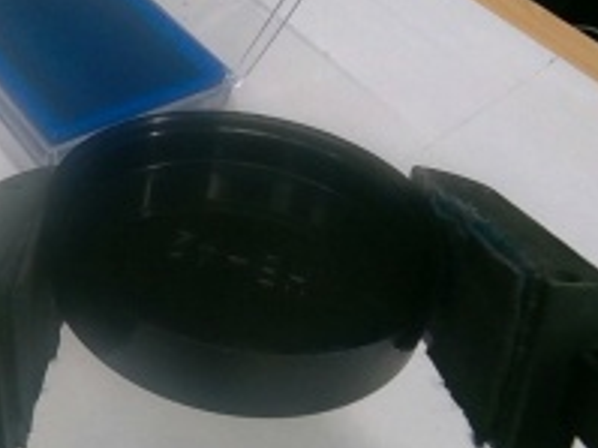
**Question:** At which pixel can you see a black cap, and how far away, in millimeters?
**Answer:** x=238, y=275, 82 mm

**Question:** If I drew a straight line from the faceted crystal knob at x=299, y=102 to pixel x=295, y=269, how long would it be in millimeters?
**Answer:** not found

